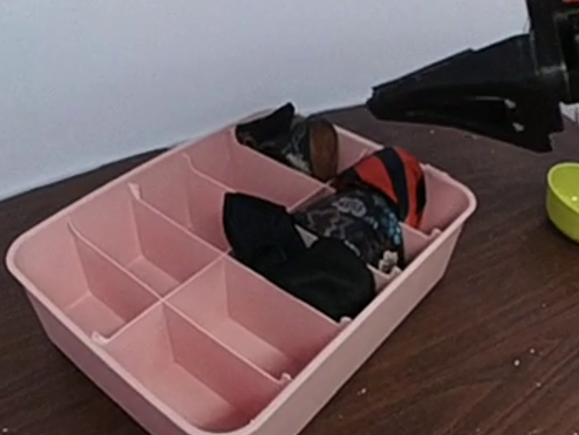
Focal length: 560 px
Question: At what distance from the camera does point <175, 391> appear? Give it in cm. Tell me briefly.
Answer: Around 38.3 centimeters.

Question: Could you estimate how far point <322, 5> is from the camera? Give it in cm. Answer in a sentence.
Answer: The camera is 67.6 centimeters from point <322, 5>.

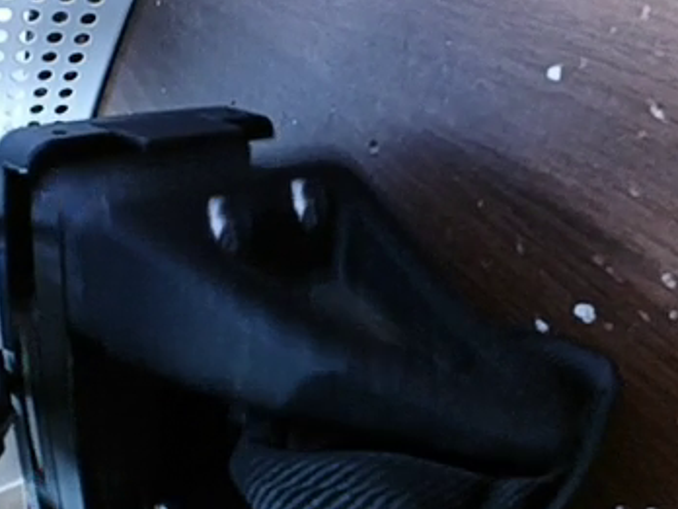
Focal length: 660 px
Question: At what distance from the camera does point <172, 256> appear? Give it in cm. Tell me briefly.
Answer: Around 8.9 centimeters.

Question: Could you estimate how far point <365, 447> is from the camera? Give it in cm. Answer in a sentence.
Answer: The camera is 8.8 centimeters from point <365, 447>.

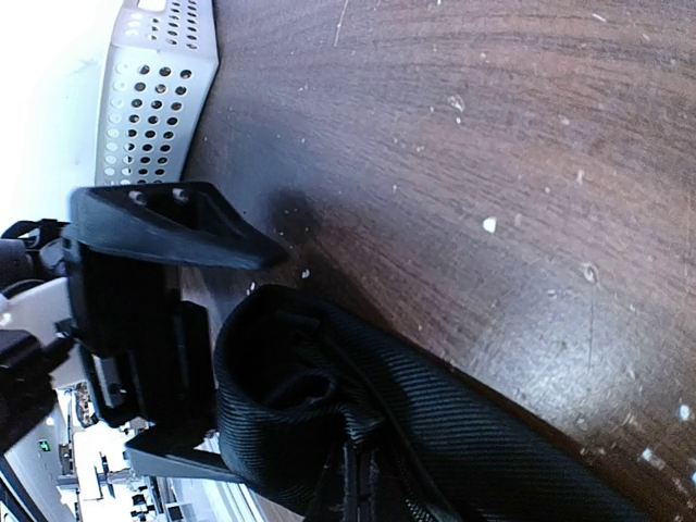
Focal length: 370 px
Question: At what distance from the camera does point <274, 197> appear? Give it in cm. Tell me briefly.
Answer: Around 14.5 centimeters.

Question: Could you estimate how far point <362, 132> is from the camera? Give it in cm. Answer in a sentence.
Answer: The camera is 9.9 centimeters from point <362, 132>.

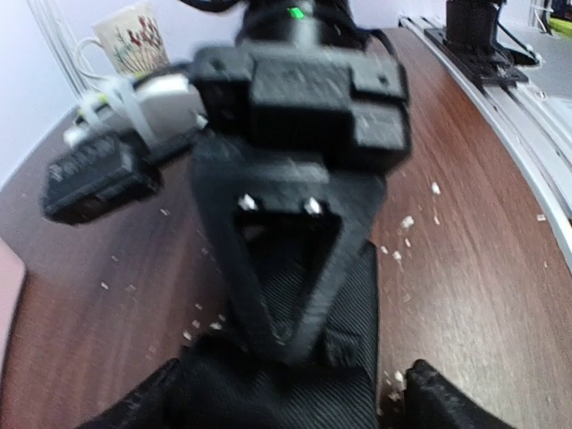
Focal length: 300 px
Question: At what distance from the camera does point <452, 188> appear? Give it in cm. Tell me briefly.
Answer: Around 16.3 centimeters.

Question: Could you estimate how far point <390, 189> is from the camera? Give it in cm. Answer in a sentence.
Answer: The camera is 17.3 centimeters from point <390, 189>.

